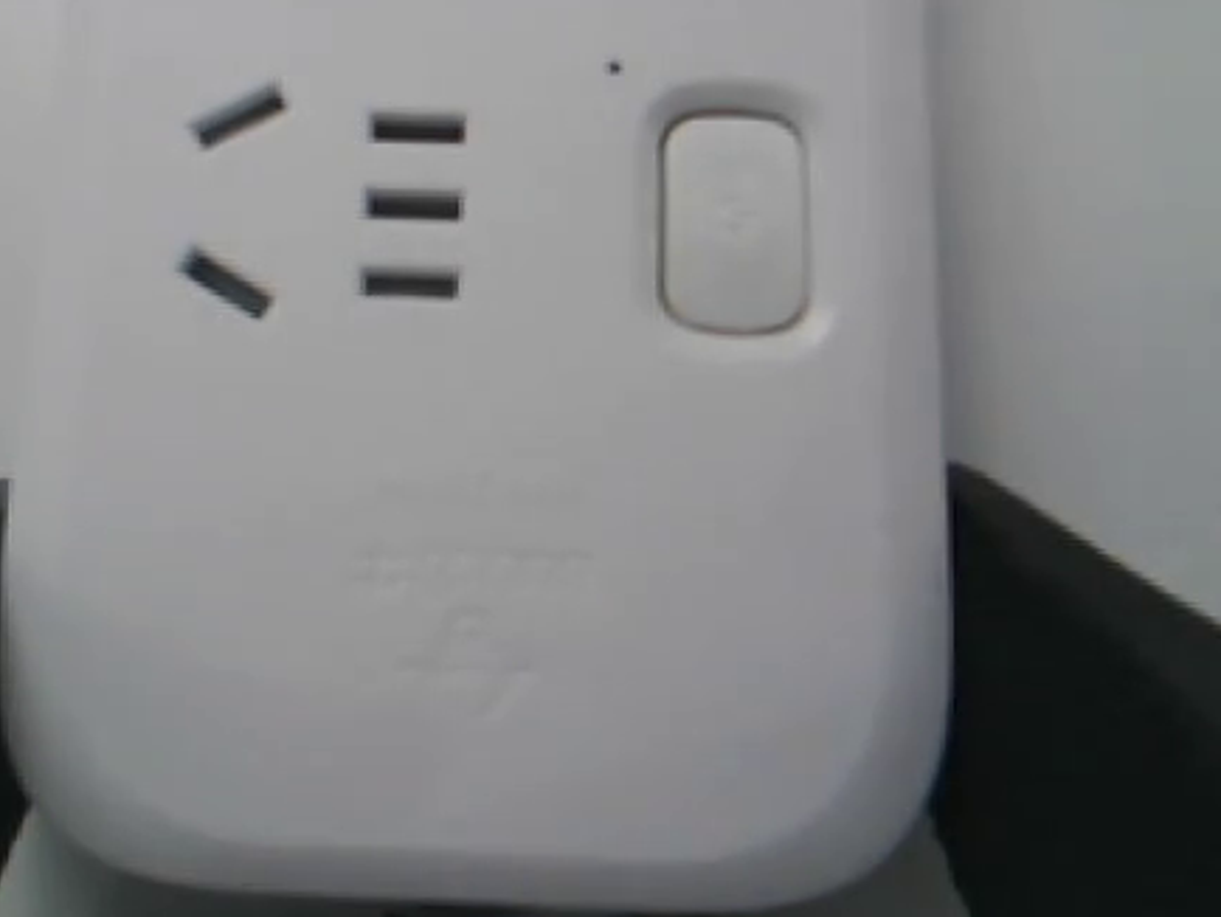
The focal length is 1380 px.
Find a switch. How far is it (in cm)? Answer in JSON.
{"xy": [735, 226], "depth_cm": 10.2}
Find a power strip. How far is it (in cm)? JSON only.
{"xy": [468, 496], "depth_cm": 9.6}
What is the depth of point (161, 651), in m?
0.09
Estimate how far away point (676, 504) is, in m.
0.10
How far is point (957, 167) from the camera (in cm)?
13.9
